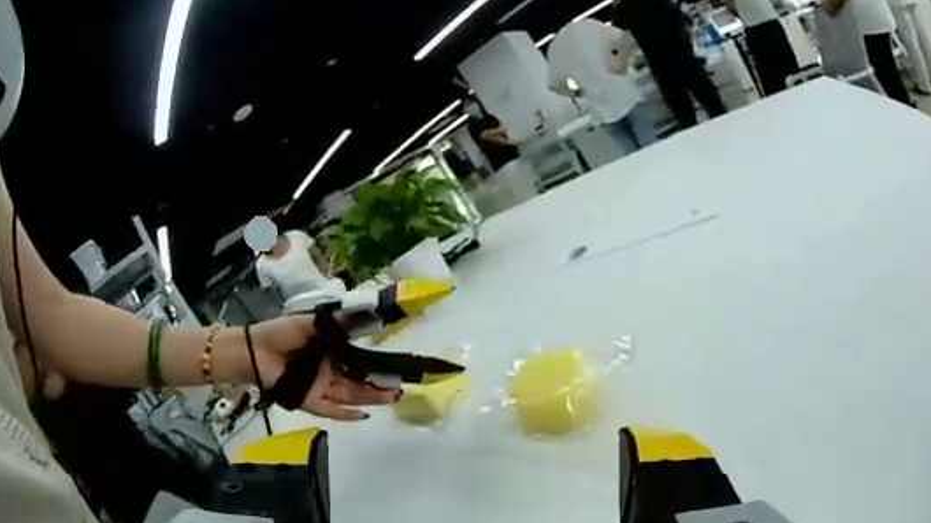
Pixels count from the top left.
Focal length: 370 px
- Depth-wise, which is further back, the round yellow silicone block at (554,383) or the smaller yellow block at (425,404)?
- The smaller yellow block is deeper.
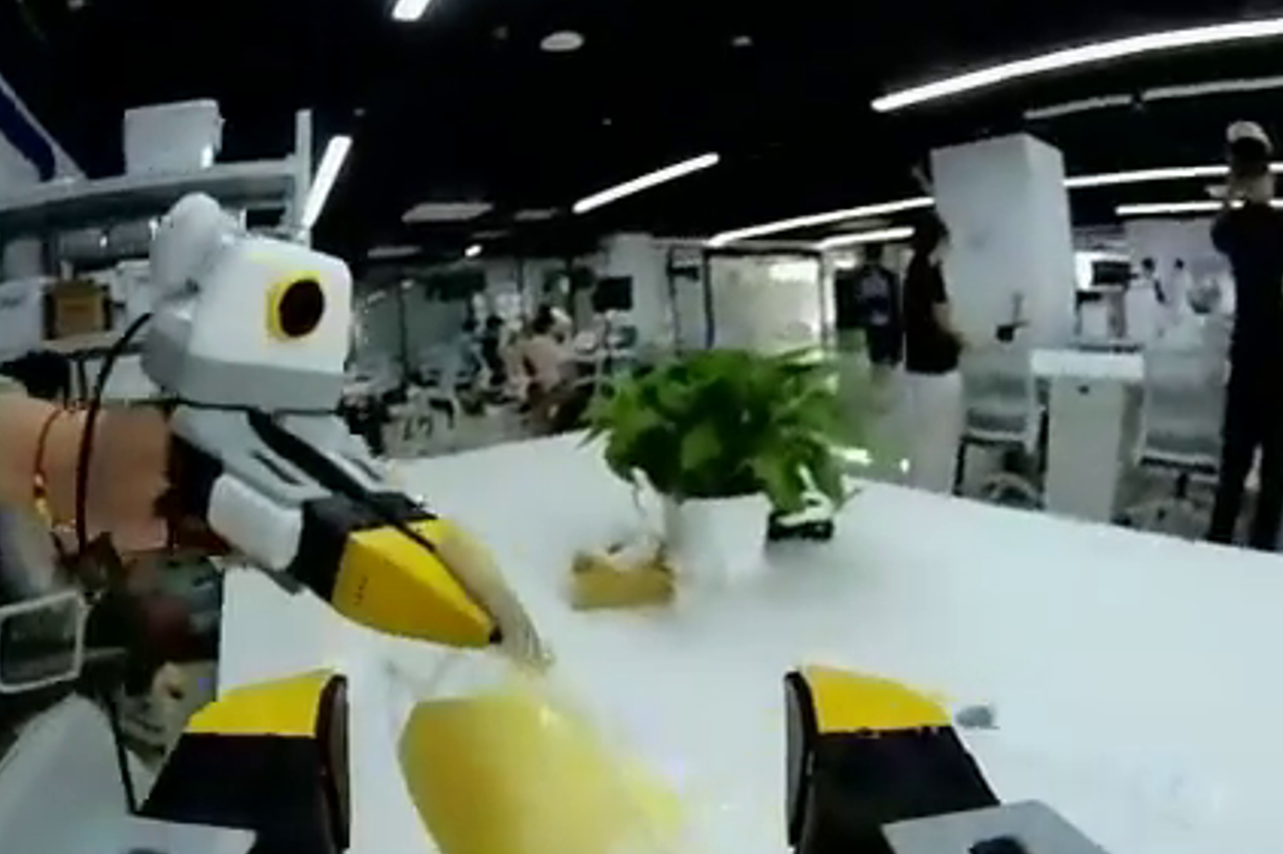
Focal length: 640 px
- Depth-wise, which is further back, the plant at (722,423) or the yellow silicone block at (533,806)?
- The plant is deeper.
